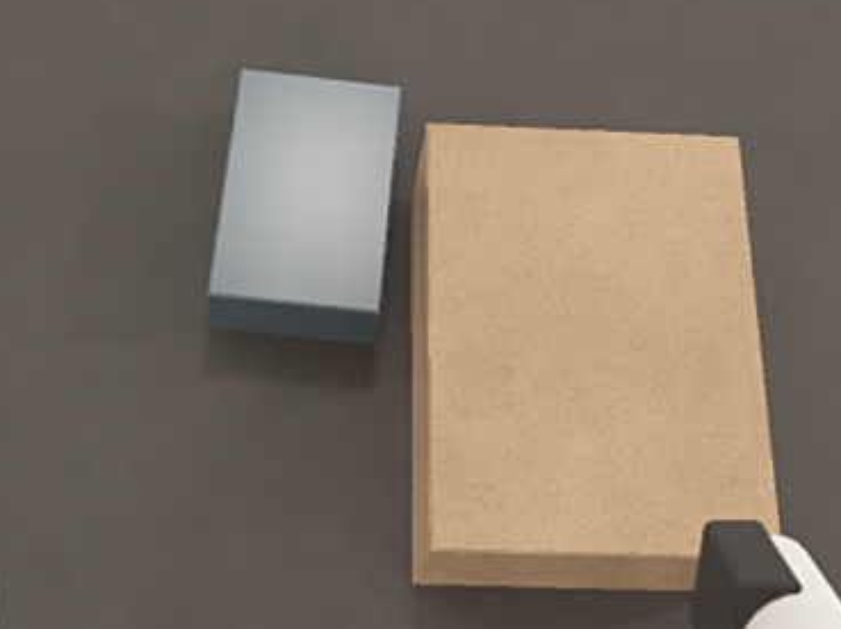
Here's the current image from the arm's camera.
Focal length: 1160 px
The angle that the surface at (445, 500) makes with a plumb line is 89°.
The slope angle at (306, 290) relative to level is 1°.
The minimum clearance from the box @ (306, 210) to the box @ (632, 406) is 7 millimeters.
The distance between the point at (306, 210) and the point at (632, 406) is 109 millimeters.
